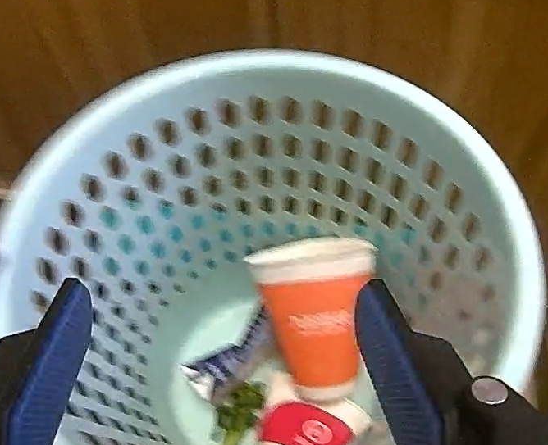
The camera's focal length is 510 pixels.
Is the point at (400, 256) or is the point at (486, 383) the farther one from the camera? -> point at (400, 256)
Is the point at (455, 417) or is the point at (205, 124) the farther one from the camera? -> point at (205, 124)
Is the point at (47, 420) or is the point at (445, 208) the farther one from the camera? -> point at (445, 208)
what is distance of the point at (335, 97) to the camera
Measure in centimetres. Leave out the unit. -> 30.5
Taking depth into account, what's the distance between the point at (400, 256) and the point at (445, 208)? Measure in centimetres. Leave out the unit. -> 7.6
